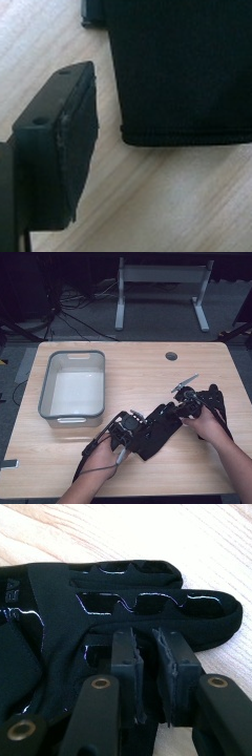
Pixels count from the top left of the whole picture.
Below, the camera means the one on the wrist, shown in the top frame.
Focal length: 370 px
- camera range to point (207, 75): 10.7 centimeters
- the black glove located at (242, 21) depth from viewpoint: 10.5 centimeters
- point (132, 99) vs point (26, 180) nearer: point (26, 180)
- viewer distance to point (78, 61): 12.2 centimeters
- Euclidean distance point (132, 99) to the black glove located at (242, 21): 4.0 centimeters
